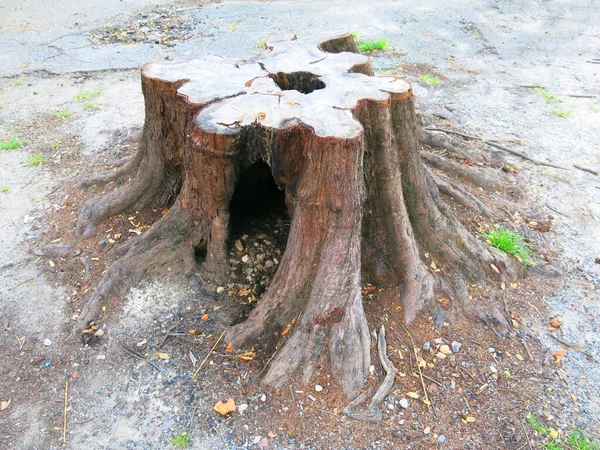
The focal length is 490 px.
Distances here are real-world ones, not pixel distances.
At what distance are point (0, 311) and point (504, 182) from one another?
404cm

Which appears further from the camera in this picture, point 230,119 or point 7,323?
point 7,323

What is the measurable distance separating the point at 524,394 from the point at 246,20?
826cm

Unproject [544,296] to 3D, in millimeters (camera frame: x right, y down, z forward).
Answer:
(1614, 472, 3207)

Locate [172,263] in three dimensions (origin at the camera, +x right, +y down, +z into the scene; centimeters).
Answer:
(-84, 25, 321)

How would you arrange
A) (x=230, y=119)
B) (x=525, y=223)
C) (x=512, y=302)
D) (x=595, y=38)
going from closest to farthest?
1. (x=230, y=119)
2. (x=512, y=302)
3. (x=525, y=223)
4. (x=595, y=38)

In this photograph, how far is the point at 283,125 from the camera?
2529mm

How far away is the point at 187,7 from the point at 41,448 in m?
9.14

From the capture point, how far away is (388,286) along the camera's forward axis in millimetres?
3008

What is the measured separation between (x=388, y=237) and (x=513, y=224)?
1351mm

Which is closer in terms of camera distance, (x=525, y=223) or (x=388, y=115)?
(x=388, y=115)

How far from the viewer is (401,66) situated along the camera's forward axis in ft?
23.1

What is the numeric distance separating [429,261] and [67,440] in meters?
2.28

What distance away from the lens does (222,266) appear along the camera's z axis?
3137mm

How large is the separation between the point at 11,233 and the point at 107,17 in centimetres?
657

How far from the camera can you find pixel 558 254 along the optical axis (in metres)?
3.61

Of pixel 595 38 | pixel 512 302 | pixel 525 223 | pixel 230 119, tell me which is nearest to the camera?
pixel 230 119

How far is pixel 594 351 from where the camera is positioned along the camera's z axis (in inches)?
113

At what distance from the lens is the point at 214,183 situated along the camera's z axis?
2832 millimetres

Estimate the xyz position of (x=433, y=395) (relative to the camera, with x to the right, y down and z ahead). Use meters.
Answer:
(0.70, 0.89, 2.54)

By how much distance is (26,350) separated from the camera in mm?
2914

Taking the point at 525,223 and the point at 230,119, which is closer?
the point at 230,119

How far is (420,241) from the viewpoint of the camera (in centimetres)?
317
